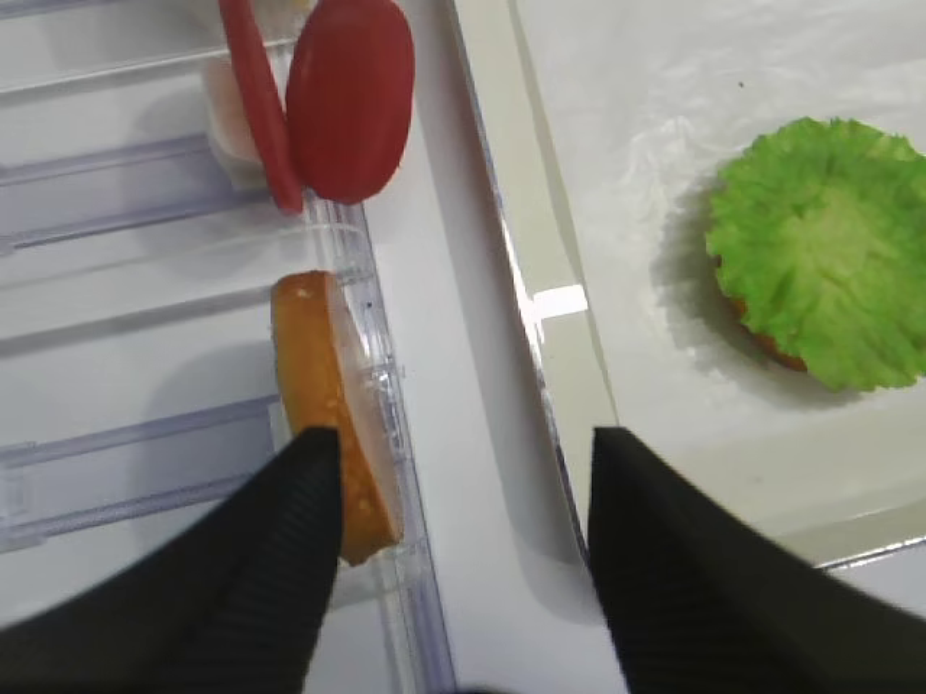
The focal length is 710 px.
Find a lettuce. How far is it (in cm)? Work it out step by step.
Position in the image: (818, 232)
Edges: (816, 122), (816, 376)
Size in the image = 376 − 122 = 254 px
True size ≈ 11.0 cm
Distance from the camera = focal length × true size / size in the image = 710 × 11.0 / 254 = 30.7 cm
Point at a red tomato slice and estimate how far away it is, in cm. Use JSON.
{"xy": [352, 75], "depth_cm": 25.7}
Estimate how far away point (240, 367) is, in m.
0.295
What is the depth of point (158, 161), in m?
0.310
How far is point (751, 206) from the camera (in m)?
0.297
